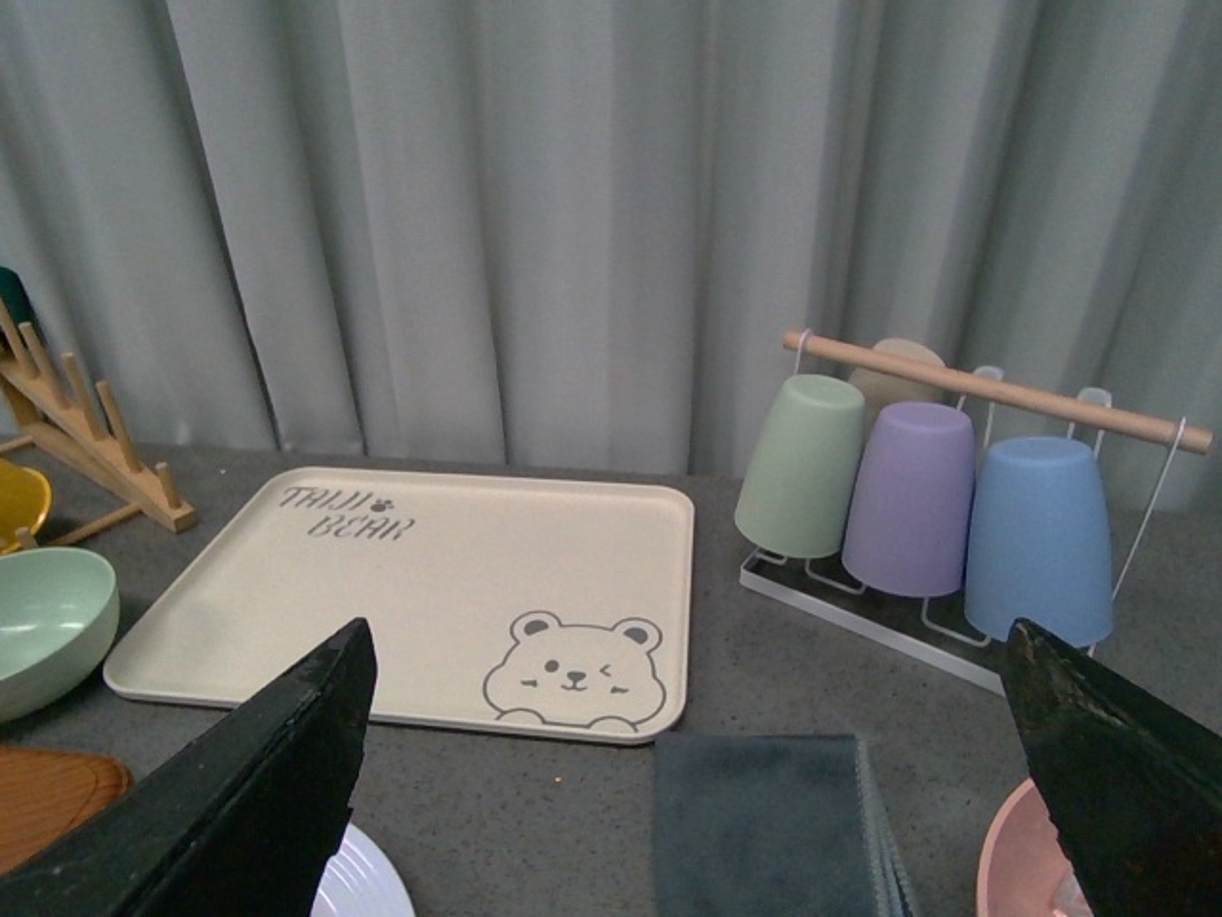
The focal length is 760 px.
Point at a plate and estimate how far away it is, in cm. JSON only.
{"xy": [354, 885], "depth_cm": 34.0}
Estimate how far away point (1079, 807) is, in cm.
8.5
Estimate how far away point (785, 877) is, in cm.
36.1
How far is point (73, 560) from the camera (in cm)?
51.6
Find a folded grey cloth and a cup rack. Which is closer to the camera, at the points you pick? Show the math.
Folded grey cloth: at (764, 824), depth ≈ 38.5 cm
Cup rack: at (1009, 392), depth ≈ 45.8 cm
Comparison: 38.5 < 45.8
Closer: folded grey cloth
